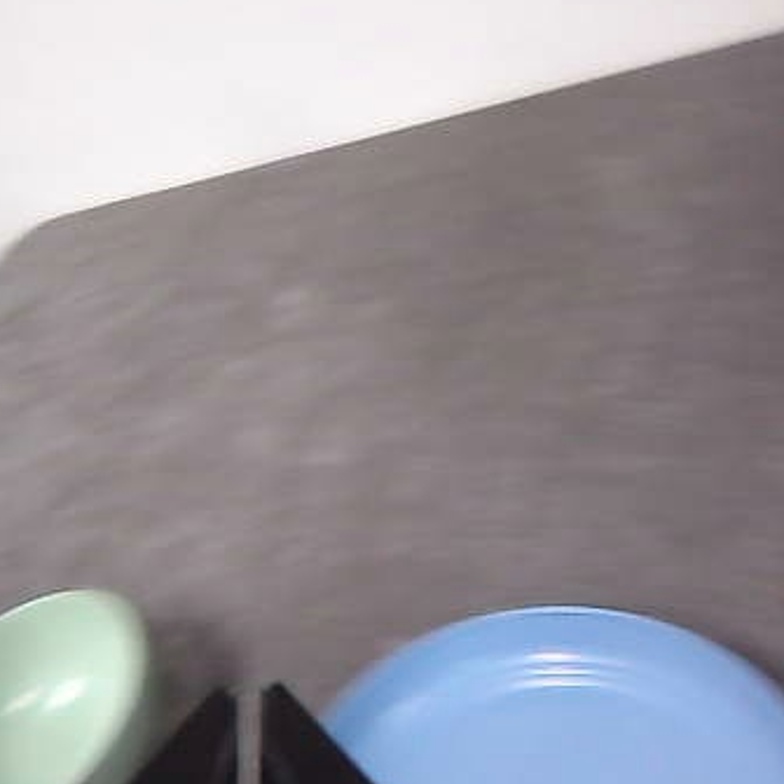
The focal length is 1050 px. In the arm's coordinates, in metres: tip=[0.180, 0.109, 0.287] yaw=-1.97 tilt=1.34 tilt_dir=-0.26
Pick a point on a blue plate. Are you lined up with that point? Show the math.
Blue plate: pixel (590, 759)
Going straight down, the gripper lands: below the picture
Error right in the picture: about 0.000 m
Error up in the picture: about 0.173 m
Picture right, in the arm's axes = (cos(yaw), sin(yaw)) = (cos(-1.97), sin(-1.97)) = (-0.389, -0.921)
Picture up, in the arm's axes = (-sin(yaw), cos(yaw)) = (0.921, -0.389)
Move = error right * picture right + error up * picture up = 0.000 * (-0.389, -0.921) + 0.173 * (0.921, -0.389) = (0.159, -0.067) m
New position = tip + move = (0.180, 0.109) + (0.159, -0.067) = (0.339, 0.042) m
Distance to move = sqrt(0.159^2 + (-0.067)^2) = 0.173 m
Lined up (within 0.02 m)? 0.173 >= 0.02, so no
